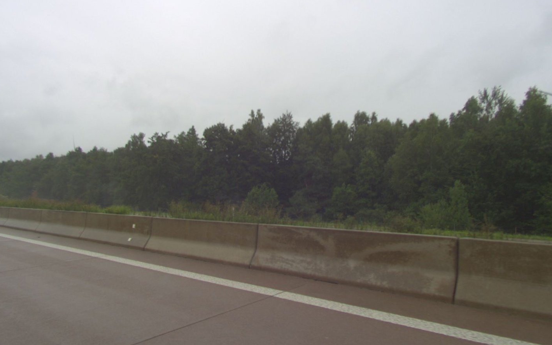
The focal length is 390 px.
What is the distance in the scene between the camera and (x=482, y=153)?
160ft

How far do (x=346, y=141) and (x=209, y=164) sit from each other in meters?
27.0

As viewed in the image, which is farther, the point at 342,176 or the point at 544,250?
the point at 342,176

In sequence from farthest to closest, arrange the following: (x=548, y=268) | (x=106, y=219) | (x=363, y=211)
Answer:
(x=363, y=211)
(x=106, y=219)
(x=548, y=268)

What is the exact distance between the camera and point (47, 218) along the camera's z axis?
528 inches

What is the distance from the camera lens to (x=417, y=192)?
57363 millimetres

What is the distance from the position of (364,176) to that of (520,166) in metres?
25.9

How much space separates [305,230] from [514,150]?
48379 mm

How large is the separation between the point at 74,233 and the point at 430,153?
53.0 meters

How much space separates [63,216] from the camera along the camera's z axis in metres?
12.6

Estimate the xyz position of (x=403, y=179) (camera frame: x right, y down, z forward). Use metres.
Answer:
(19.28, 1.10, 59.49)

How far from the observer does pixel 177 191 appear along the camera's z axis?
7834 cm

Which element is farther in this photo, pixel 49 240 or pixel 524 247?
pixel 49 240

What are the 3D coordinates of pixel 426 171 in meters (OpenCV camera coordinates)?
(22.08, -0.07, 58.20)

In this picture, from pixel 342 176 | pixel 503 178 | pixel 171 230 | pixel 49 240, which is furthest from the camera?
pixel 342 176

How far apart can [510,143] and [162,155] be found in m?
59.9

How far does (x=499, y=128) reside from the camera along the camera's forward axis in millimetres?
50465

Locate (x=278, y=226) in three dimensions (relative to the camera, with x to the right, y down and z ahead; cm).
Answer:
(4, 94, 697)

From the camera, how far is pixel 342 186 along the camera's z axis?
2769 inches

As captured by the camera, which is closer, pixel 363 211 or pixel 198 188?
pixel 363 211

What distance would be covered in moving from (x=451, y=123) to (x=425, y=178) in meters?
12.4

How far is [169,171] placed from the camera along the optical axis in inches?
3006

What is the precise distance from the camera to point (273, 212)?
7470 millimetres
